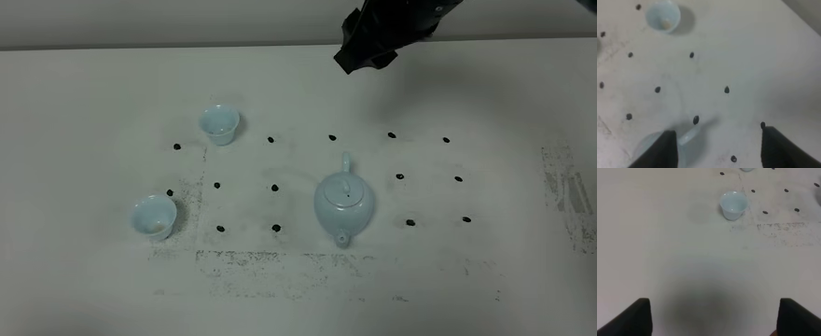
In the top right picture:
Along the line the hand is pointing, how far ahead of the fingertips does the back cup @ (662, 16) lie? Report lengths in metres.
About 0.274 metres along the axis.
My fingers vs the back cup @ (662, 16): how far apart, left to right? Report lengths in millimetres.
72 millimetres to the left to line up with the back cup @ (662, 16).
